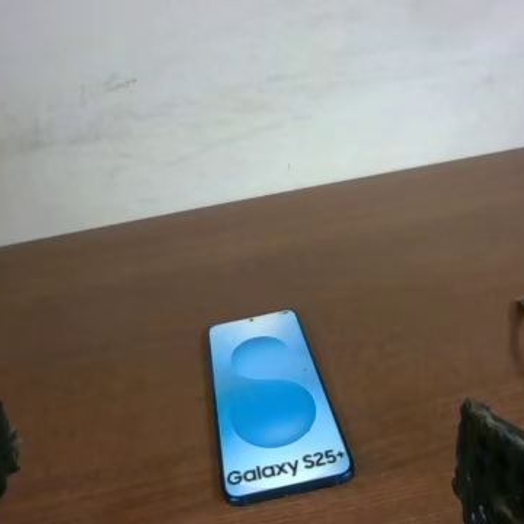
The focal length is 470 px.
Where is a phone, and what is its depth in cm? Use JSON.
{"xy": [286, 457], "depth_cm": 27.4}
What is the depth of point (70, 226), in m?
0.620
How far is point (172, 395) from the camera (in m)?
0.340
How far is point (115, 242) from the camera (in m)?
0.578
